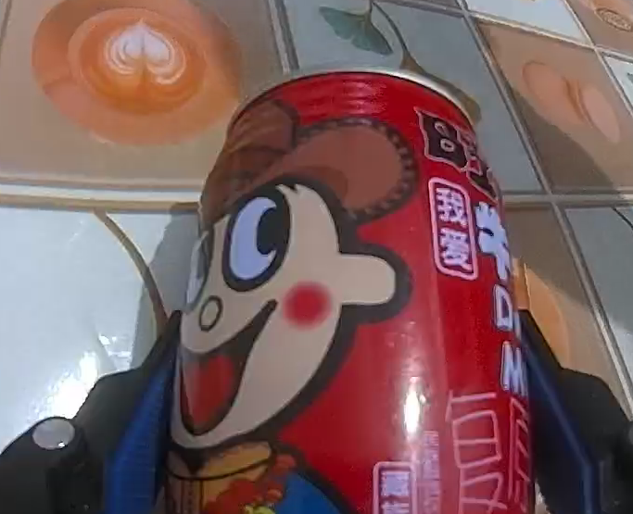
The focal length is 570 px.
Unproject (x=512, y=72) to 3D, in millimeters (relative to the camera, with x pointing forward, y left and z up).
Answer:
(228, -85, 79)

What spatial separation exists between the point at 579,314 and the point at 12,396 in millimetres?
170

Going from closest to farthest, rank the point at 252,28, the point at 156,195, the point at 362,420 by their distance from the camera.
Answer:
the point at 362,420 → the point at 156,195 → the point at 252,28

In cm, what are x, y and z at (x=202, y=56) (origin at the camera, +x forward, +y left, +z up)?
(16.6, 3.6, 6.1)

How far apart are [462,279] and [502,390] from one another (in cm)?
1.7

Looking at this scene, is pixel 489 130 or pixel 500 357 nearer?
pixel 500 357

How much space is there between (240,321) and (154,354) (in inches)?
1.05

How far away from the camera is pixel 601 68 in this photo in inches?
10.46

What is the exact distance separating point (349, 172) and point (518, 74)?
0.586 ft

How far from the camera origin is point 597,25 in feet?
0.951

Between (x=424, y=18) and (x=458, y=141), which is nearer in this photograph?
(x=458, y=141)

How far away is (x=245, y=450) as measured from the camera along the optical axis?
0.237 ft

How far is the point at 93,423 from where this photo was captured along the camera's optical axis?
8.2 cm

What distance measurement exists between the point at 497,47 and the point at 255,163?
0.602 ft

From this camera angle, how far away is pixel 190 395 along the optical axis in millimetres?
83

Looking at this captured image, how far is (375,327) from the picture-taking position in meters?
0.075

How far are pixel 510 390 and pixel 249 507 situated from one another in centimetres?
4.0

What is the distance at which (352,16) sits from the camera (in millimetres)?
202

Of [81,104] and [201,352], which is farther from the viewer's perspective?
[81,104]

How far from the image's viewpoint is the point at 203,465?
76mm

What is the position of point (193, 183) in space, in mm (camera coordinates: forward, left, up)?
(146, 32, 19)

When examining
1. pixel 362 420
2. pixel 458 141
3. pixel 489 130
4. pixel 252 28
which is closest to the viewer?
pixel 362 420

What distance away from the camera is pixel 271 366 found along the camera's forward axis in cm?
7.5
